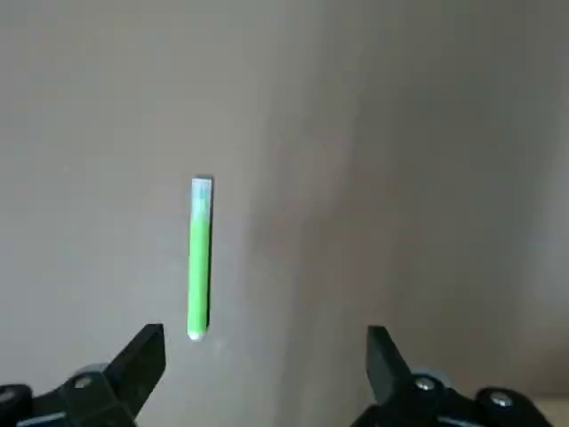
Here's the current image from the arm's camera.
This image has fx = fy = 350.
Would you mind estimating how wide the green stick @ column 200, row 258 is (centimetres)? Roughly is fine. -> 2 cm
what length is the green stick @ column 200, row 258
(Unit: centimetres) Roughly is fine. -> 14 cm
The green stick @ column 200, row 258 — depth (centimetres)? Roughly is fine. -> 28 cm
